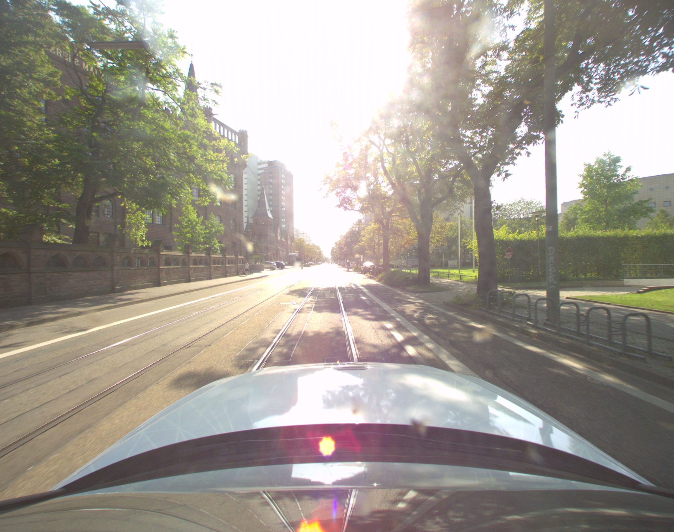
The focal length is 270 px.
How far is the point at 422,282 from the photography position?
1496 cm

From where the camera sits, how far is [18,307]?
930 centimetres

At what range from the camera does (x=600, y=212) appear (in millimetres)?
24574

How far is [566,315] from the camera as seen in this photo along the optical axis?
739cm

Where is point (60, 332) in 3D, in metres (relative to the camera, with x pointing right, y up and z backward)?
(-6.48, -1.53, -6.46)

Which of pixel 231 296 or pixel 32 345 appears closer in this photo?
pixel 32 345

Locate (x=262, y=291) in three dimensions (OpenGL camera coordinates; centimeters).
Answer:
(-407, -137, -1484)

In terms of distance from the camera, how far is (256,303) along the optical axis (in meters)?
10.4

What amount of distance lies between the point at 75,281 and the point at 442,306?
14819 millimetres

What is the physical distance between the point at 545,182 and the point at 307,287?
12941 mm

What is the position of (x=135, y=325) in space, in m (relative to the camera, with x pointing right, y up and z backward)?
(-4.96, -1.45, -6.76)

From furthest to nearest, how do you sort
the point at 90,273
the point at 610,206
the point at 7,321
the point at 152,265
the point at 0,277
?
1. the point at 610,206
2. the point at 152,265
3. the point at 90,273
4. the point at 0,277
5. the point at 7,321

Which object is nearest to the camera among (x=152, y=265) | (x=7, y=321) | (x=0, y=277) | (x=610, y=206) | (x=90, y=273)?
(x=7, y=321)

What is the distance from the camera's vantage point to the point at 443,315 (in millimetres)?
7846

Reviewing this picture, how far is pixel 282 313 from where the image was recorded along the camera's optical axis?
824 centimetres

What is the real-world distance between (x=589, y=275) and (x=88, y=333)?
25.8m

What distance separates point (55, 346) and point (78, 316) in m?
4.42

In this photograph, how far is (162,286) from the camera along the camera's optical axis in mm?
16902

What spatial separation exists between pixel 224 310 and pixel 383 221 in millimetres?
20830

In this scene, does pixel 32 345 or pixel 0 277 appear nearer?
pixel 32 345

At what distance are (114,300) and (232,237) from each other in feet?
109

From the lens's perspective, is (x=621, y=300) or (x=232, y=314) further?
(x=621, y=300)

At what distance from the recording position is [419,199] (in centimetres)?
1770
